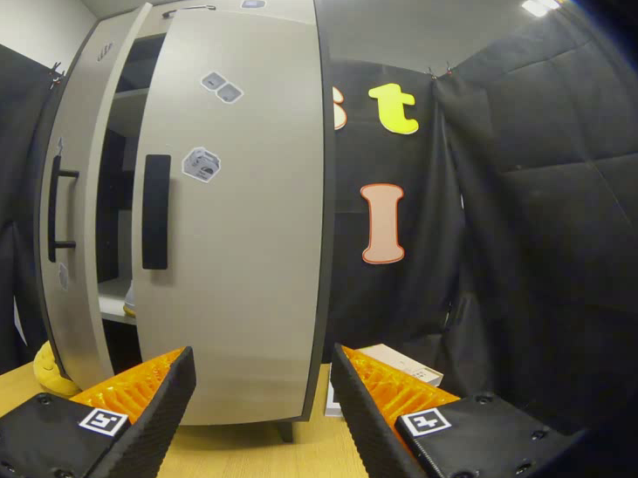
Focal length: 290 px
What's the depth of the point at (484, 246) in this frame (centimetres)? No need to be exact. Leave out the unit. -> 85
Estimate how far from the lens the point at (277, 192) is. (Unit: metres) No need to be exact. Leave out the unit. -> 0.34
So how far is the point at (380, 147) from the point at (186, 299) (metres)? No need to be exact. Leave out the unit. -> 0.94
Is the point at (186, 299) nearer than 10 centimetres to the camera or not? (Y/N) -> N
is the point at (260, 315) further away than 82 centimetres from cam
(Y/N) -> N
